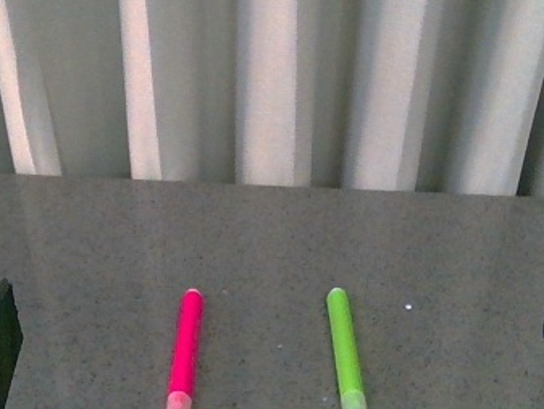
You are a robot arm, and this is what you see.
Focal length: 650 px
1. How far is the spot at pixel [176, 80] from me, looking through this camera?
Its depth is about 60.3 cm.
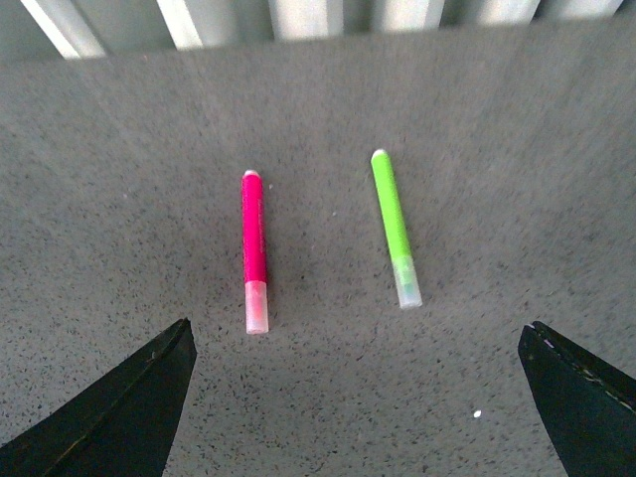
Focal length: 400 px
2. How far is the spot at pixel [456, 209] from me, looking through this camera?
Its depth is about 31.5 cm.
